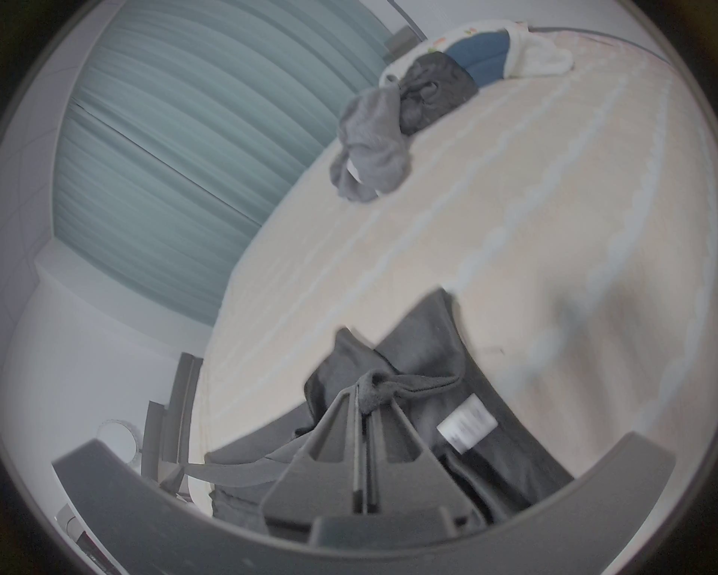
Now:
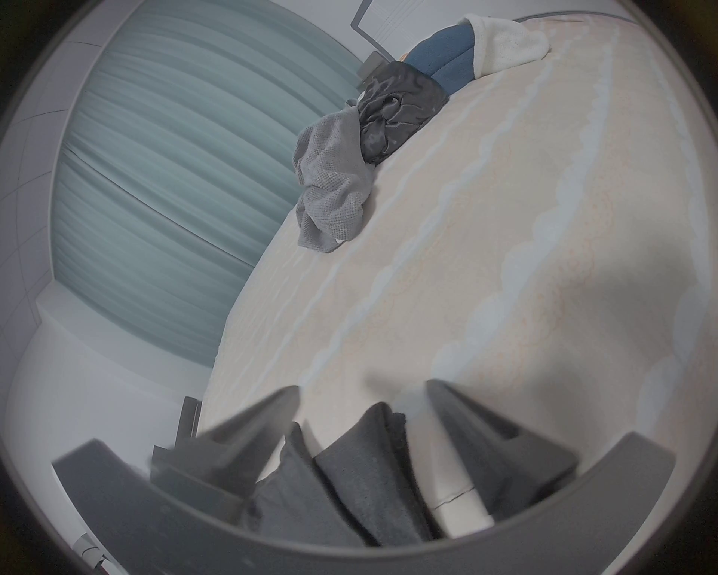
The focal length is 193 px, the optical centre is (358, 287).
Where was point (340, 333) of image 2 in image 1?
[386, 256]
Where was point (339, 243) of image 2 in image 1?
[377, 195]
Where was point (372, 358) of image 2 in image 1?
[416, 267]
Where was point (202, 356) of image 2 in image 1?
[201, 313]
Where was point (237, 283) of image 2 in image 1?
[242, 241]
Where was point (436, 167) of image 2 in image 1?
[465, 147]
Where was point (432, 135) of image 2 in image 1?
[462, 120]
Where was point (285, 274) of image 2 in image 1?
[314, 223]
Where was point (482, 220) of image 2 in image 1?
[496, 186]
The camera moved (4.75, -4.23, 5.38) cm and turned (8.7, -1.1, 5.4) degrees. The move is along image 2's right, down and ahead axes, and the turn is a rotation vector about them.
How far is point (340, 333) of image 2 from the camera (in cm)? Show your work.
Same point in image 1: (386, 256)
Lens distortion: small
Corrected for the turn = (386, 256) rotated by (-8.7, 1.1, -5.4) degrees = (388, 283)
Parallax in y = 283 - 333 = -50 px
Pixels from centre = 283 - 287 = -4 px
Depth = (focal length × move down - pixels from centre × move ahead) / parallax = (193 × (-4.23) - (-4) × 5.38) / (-50) = (-816.39 - (-21.52)) / (-50) = -794.87 / (-50) = 15.9 cm
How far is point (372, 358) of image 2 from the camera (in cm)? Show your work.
Same point in image 1: (416, 267)
Lens distortion: small
Corrected for the turn = (416, 267) rotated by (-8.7, 1.1, -5.4) degrees = (419, 291)
Parallax in y = 291 - 358 = -67 px
Pixels from centre = 291 - 287 = 4 px
Depth = (focal length × move down - pixels from centre × move ahead) / parallax = (193 × (-4.23) - 4 × 5.38) / (-67) = (-816.39 - 21.52) / (-67) = -837.91 / (-67) = 12.5 cm
